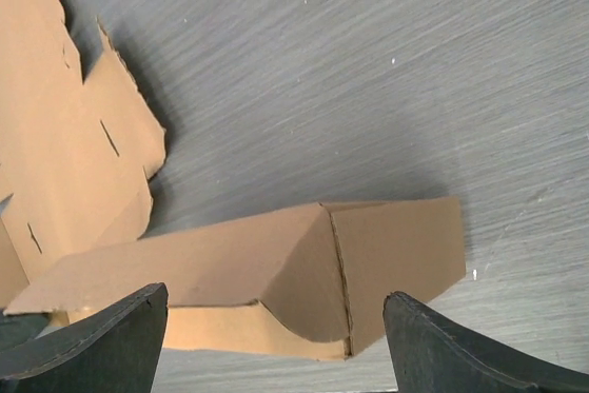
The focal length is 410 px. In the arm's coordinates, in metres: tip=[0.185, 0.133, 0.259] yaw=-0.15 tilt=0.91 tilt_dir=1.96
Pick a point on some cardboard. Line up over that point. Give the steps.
Cardboard: at (293, 281)
Going straight down, the gripper lands at: (278, 298)
Offset right in the picture ≈ -0.001 m
Offset up in the picture ≈ 0.005 m
Picture right, in the arm's axes = (cos(yaw), sin(yaw)) = (cos(-0.15), sin(-0.15)) = (0.989, -0.149)
Picture up, in the arm's axes = (-sin(yaw), cos(yaw)) = (0.149, 0.989)
Move = offset right * picture right + offset up * picture up = -0.001 * (0.989, -0.149) + 0.005 * (0.149, 0.989) = (0.000, 0.005) m
New position = tip + move = (0.185, 0.133) + (0.000, 0.005) = (0.185, 0.138) m
Distance to move = sqrt(0.000^2 + 0.005^2) = 0.005 m
Lined up to begin with (within 0.02 m)? 0.005 < 0.02, so yes
